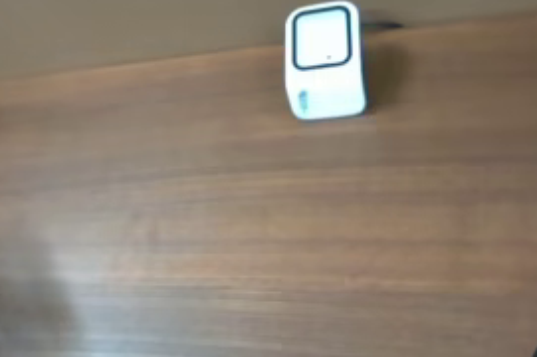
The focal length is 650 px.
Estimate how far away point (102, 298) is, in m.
0.72
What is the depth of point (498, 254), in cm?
60.3
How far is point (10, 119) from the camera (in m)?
1.01
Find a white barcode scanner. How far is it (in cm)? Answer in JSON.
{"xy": [322, 26], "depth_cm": 77.8}
